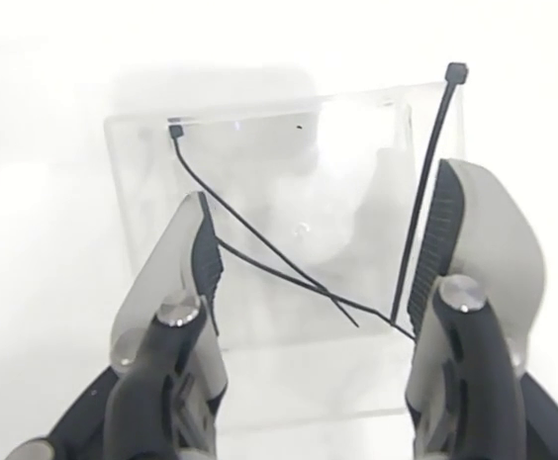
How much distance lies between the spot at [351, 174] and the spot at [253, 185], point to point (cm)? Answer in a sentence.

The distance from the spot at [351, 174] to the spot at [253, 185] is 3.5 cm.

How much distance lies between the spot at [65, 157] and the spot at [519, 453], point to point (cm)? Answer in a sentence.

The distance from the spot at [65, 157] to the spot at [519, 453] is 15.5 cm.

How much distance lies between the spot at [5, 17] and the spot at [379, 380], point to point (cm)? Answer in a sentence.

The distance from the spot at [5, 17] to the spot at [379, 380] is 18.4 cm.

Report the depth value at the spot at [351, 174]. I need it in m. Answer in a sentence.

The spot at [351, 174] has a depth from the camera of 0.155 m.

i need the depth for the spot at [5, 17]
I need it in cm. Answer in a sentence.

Relative to the camera, the spot at [5, 17] sits at a depth of 14.8 cm.

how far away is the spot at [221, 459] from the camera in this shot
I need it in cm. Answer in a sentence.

Looking through the camera, the spot at [221, 459] is about 18.2 cm away.

